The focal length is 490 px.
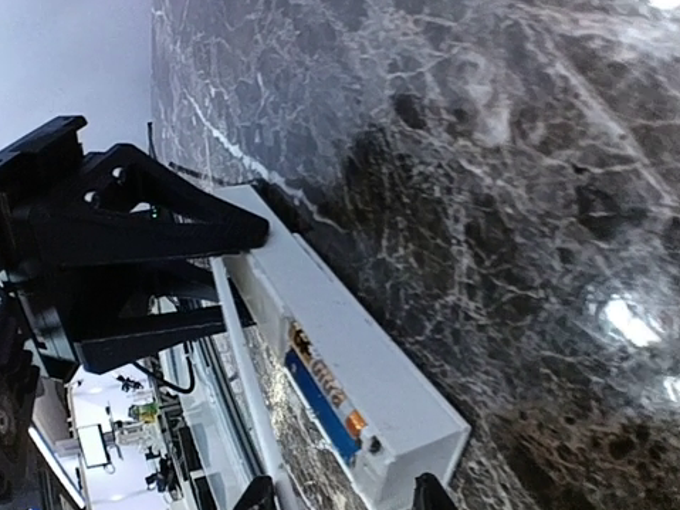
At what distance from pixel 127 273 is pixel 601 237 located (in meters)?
0.188

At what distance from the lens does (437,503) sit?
7.9cm

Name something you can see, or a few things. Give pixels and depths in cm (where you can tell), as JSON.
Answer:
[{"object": "thin white strip", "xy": [259, 414]}, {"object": "remote control", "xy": [369, 333], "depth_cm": 13.2}]

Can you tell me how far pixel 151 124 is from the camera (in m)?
0.674

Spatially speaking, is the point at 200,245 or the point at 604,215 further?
the point at 200,245

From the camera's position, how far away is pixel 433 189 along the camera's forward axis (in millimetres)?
106

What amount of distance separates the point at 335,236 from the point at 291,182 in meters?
0.039

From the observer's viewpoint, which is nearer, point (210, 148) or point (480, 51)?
point (480, 51)

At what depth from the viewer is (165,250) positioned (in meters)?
0.154

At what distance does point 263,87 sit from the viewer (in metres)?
0.194

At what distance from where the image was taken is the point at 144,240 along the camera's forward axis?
0.150 metres

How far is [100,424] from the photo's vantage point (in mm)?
3203

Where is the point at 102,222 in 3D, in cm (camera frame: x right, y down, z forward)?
(-7.6, -1.0, 14.4)

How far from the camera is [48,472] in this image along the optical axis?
378.0 centimetres

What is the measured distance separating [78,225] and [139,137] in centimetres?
60.6

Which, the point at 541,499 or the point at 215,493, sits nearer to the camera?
the point at 541,499

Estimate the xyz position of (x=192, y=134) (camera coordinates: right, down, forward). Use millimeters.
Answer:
(-113, -92, 351)

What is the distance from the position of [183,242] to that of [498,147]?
0.354 ft
